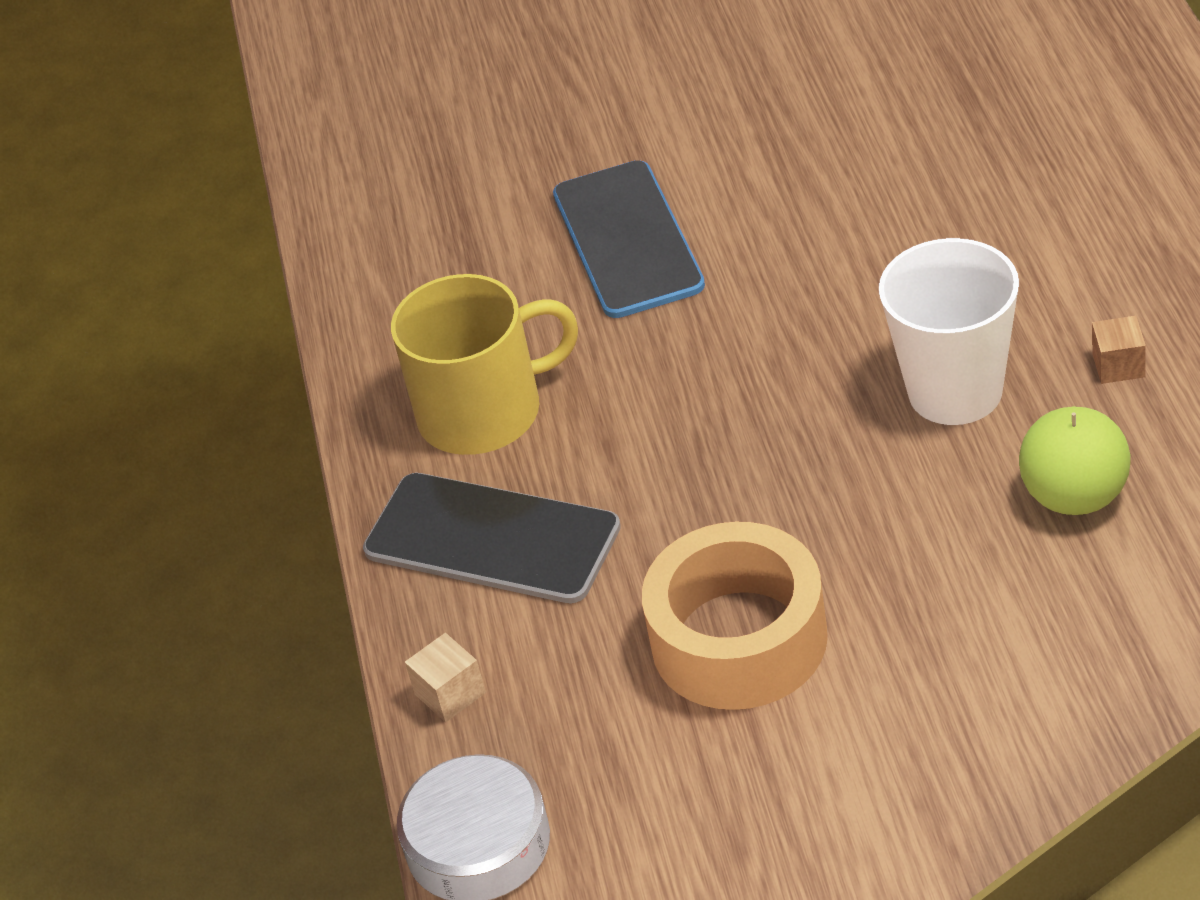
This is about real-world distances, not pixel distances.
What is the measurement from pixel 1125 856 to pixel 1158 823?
2.6cm

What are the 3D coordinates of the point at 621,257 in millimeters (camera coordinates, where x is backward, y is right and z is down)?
(-1829, 15, -136)

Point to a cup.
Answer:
(951,299)

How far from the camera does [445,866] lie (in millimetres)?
1453

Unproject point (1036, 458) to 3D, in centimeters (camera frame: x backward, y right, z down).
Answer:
(-158.1, 26.7, 0.5)

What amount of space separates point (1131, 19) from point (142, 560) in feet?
4.837

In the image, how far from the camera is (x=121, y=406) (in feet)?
10.445

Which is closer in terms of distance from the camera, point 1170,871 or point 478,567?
point 1170,871

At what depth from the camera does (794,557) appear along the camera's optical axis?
5.108ft

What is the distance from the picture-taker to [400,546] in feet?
5.462

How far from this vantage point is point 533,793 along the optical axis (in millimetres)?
1478

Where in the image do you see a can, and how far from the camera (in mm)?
[473, 828], 1467 mm

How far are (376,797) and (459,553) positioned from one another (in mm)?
1104

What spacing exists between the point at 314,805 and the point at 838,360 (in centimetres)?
116.1

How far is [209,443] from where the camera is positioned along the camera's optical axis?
311.5 cm

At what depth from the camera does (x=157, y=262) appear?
336.6 centimetres

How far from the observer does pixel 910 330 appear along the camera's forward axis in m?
1.616

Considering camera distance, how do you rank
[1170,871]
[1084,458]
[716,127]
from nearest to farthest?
1. [1170,871]
2. [1084,458]
3. [716,127]

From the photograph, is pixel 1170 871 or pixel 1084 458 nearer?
pixel 1170 871
